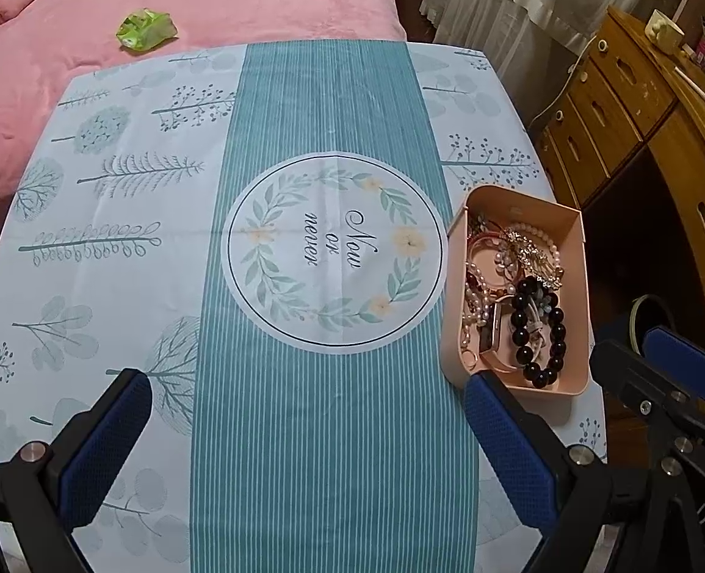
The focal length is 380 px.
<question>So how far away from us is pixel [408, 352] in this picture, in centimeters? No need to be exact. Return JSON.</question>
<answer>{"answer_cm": 30}</answer>
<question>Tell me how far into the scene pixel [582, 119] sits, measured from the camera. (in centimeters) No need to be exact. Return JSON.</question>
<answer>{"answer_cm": 84}</answer>
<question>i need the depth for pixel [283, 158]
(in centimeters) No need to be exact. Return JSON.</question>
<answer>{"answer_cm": 36}</answer>
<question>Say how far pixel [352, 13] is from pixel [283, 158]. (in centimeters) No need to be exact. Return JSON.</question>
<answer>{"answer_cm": 58}</answer>
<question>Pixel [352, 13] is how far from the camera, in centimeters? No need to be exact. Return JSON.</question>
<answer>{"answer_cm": 69}</answer>
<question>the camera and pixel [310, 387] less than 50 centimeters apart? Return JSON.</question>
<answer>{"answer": true}</answer>
